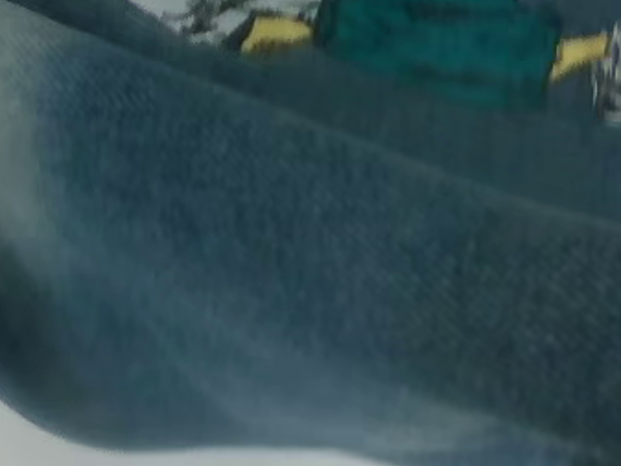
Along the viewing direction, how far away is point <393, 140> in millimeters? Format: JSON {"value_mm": 278}
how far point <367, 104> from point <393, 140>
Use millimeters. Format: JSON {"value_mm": 11}
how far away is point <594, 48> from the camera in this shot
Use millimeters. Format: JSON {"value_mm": 278}
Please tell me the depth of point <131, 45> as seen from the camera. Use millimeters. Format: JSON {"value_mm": 290}
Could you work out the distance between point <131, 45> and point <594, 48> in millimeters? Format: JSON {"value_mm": 116}
